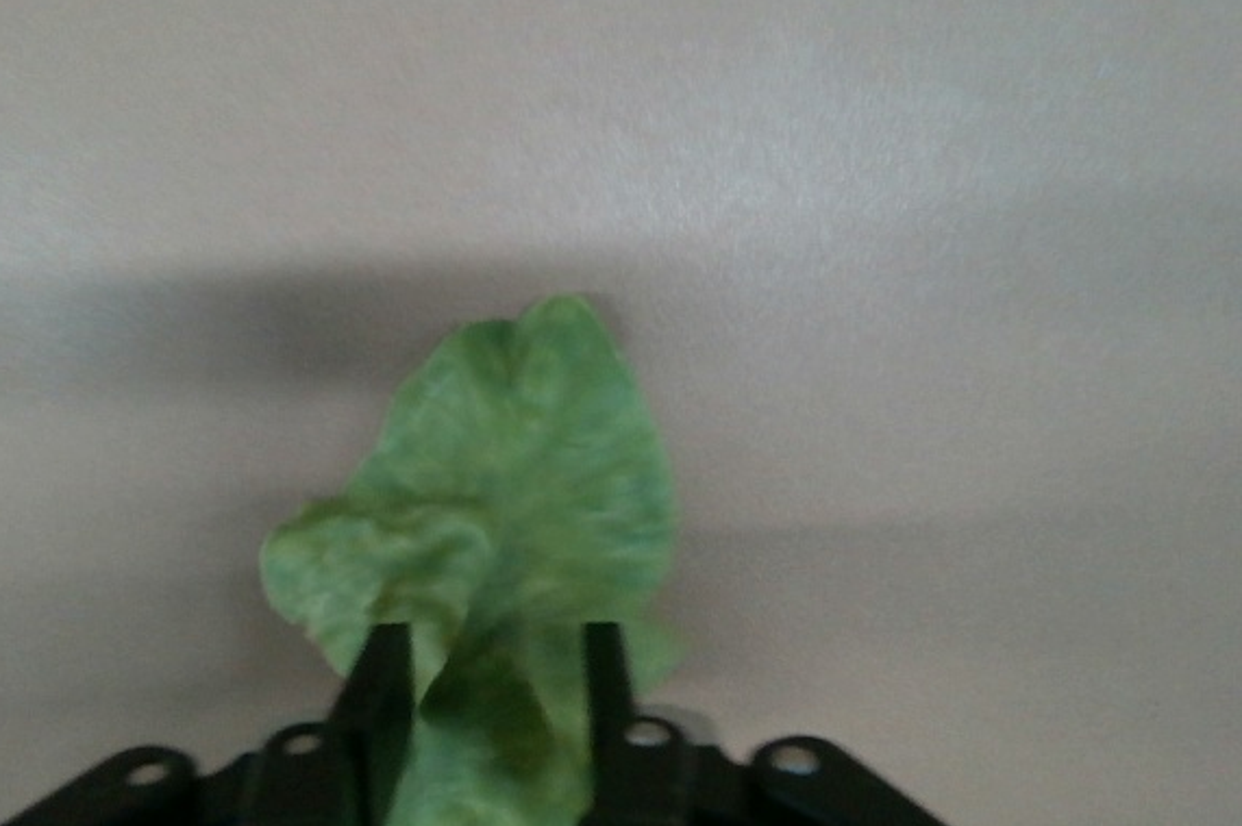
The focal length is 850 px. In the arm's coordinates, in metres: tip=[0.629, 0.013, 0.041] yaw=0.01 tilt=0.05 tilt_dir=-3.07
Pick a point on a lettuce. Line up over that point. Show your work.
Lettuce: pixel (494, 544)
Spot straight below the gripper: (495, 666)
Offset right in the picture ≈ 0.000 m
Offset up in the picture ≈ 0.022 m
Picture right, in the arm's axes = (cos(yaw), sin(yaw)) = (cos(0.01), sin(0.01)) = (1.000, 0.010)
Picture up, in the arm's axes = (-sin(yaw), cos(yaw)) = (-0.010, 1.000)
Move = offset right × picture right + offset up × picture up = 0.000 × (1.000, 0.010) + 0.022 × (-0.010, 1.000) = (0.000, 0.022) m
New position = tip + move = (0.629, 0.013) + (0.000, 0.022) = (0.629, 0.035) m
Length of the move = √(0.000² + 0.022²) = 0.022 m
Lined up already (within 0.02 m)? 0.022 ≥ 0.02, so no
